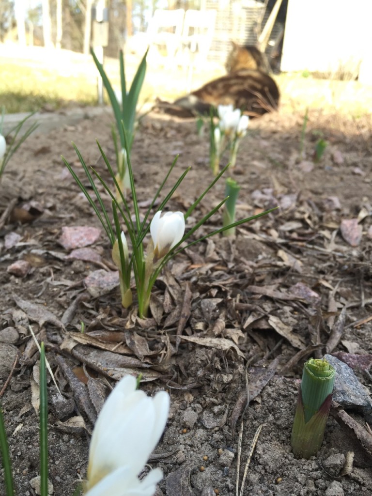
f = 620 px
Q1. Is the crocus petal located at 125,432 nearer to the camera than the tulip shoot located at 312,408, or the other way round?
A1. crocus petal

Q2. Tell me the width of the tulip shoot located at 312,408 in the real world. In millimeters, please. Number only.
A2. 13

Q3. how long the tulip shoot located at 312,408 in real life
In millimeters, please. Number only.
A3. 41

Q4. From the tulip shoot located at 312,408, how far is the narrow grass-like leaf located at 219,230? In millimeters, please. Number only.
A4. 90

